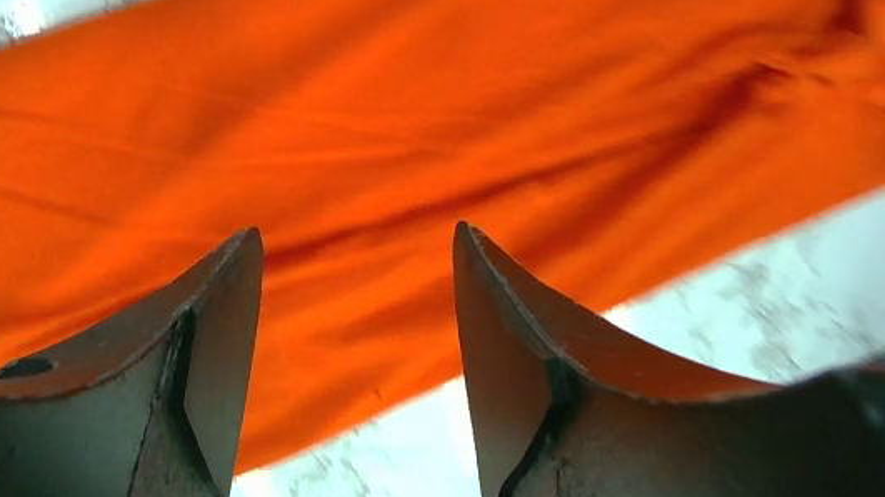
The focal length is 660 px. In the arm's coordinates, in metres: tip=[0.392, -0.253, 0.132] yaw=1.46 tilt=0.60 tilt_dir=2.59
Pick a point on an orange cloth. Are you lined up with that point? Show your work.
Orange cloth: at (615, 65)
Going straight down, the gripper lands at: (275, 115)
Gap right in the image ≈ 0.147 m
Gap up in the image ≈ 0.011 m
Image right, in the arm's axes = (cos(yaw), sin(yaw)) = (cos(1.46), sin(1.46)) = (0.111, 0.994)
Image up, in the arm's axes = (-sin(yaw), cos(yaw)) = (-0.994, 0.111)
Move = gap right × image right + gap up × image up = 0.147 × (0.111, 0.994) + 0.011 × (-0.994, 0.111) = (0.005, 0.147) m
Target = tip + move = (0.392, -0.253) + (0.005, 0.147) = (0.397, -0.106) m
Distance to move = √(0.005² + 0.147²) = 0.147 m
Lined up (within 0.02 m)? 0.147 ≥ 0.02, so no
